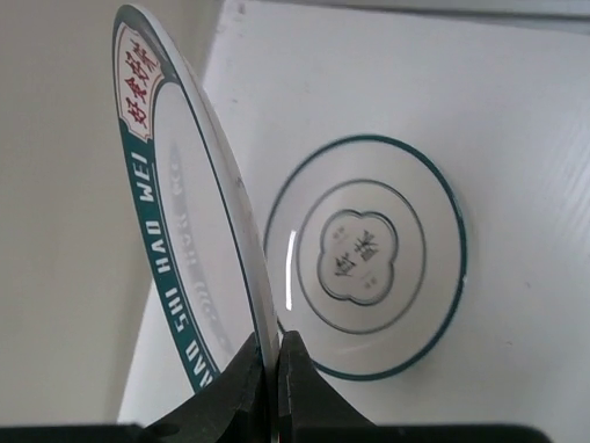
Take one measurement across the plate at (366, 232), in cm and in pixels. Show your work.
Physical span ≈ 18.6 cm
Edge pixels: (346, 138), (390, 374)
Span in pixels = √((390 − 346)² + (374 − 138)²) = 240 px
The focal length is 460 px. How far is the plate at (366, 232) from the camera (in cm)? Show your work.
Distance from the camera = focal length × physical span ÷ span in pixels = 460 × 18.6 ÷ 240 = 35.6 cm
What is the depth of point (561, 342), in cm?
26.2
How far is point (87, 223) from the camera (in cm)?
49.7
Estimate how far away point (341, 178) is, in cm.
36.7
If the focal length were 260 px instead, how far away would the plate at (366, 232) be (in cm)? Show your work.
Distance from the camera = focal length × physical span ÷ span in pixels = 260 × 18.6 ÷ 240 = 20.1 cm
